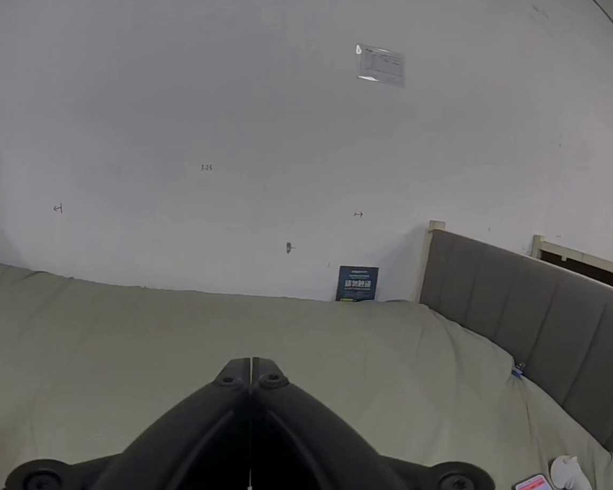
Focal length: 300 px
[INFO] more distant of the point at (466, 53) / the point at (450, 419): The point at (466, 53).
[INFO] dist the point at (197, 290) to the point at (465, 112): 143.8 cm.
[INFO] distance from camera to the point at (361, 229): 123.7 cm.
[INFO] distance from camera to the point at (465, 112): 123.2 cm.
